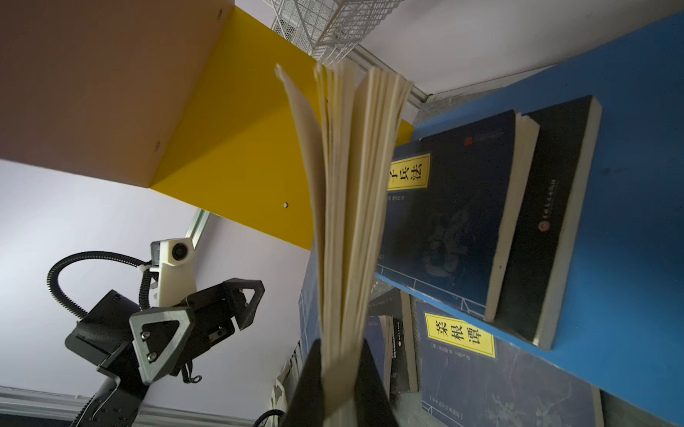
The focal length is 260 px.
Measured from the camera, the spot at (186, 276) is 0.339 m away.
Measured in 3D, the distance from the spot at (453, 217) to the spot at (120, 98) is 0.228 m.
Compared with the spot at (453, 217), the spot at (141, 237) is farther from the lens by 0.391 m.
